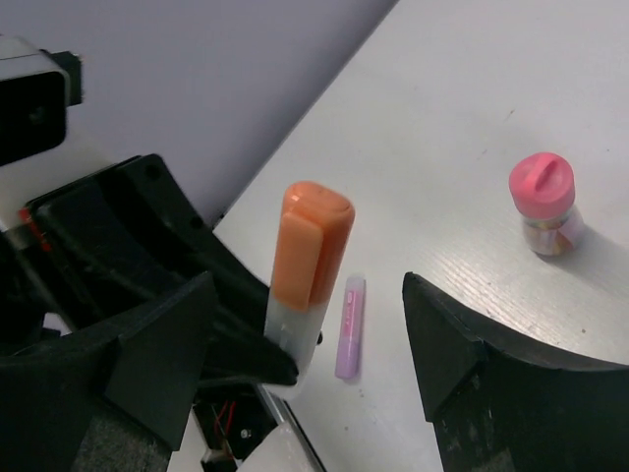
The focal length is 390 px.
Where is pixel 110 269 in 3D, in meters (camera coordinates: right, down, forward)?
(-0.085, 0.015, 0.154)

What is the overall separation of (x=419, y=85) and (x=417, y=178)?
148 millimetres

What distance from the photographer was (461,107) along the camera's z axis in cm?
47.8

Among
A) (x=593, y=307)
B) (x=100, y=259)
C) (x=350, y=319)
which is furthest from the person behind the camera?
(x=350, y=319)

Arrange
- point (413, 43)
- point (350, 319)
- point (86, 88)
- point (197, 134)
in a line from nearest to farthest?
point (350, 319)
point (86, 88)
point (413, 43)
point (197, 134)

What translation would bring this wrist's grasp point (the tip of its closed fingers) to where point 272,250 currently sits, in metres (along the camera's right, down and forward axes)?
(-0.069, 0.006, 0.424)

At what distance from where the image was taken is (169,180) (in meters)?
0.188

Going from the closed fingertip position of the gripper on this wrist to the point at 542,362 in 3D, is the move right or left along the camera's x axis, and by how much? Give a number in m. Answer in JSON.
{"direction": "right", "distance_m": 0.044}

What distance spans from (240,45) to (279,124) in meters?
0.147

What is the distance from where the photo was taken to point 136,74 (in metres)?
0.530

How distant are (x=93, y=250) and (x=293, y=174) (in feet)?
1.534

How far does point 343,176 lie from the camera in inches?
21.52

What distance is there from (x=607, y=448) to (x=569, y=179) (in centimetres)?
26.6

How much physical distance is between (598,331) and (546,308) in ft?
0.136

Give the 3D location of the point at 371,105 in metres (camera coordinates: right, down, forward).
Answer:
(0.072, -0.187, 0.567)

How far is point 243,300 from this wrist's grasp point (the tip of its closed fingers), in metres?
0.042

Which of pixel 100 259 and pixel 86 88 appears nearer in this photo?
pixel 100 259

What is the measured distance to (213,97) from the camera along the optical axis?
60.3 cm

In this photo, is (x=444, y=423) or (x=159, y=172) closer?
(x=444, y=423)

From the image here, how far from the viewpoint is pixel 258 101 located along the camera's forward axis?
646 millimetres

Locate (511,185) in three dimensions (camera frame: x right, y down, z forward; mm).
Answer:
(140, -35, 285)

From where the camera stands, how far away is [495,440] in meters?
0.069

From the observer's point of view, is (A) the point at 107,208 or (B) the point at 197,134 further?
(B) the point at 197,134

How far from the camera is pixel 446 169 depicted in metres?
0.458

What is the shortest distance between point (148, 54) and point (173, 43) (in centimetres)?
3.7

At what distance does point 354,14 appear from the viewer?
2.130 ft

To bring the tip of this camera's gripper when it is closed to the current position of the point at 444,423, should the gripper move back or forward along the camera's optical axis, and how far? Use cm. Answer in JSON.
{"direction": "back", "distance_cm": 5.2}
